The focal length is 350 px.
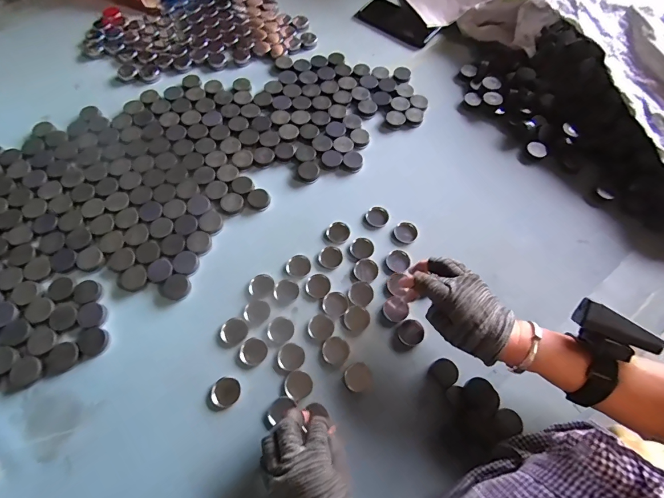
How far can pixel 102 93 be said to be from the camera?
61.7cm

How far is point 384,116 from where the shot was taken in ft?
2.027

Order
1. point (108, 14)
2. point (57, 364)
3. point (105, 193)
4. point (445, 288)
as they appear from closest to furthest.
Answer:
point (445, 288) < point (57, 364) < point (105, 193) < point (108, 14)

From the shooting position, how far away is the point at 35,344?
17.23 inches

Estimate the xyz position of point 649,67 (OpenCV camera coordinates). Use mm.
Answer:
(501, -287, 550)

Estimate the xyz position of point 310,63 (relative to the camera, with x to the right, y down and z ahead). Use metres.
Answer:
(-0.042, -0.353, 0.661)

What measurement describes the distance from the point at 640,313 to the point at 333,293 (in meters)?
0.433

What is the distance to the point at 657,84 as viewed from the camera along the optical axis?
0.542 metres

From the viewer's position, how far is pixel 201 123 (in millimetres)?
596

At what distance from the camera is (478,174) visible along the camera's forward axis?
0.586m

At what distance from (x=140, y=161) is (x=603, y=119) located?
0.764 meters

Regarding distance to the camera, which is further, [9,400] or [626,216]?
[626,216]

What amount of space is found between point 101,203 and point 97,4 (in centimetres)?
49.8

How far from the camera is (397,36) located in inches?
28.64

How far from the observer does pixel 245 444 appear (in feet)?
1.336

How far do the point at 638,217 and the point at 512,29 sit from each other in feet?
1.370

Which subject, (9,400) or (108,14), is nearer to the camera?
(9,400)

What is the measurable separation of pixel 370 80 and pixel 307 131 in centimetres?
16.8

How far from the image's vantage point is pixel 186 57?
670 mm

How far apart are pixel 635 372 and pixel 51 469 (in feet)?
2.028

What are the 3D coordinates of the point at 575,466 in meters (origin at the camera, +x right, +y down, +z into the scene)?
(0.170, 0.152, 0.243)

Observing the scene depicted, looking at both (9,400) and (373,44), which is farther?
(373,44)

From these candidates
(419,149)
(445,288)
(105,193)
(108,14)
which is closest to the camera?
(445,288)
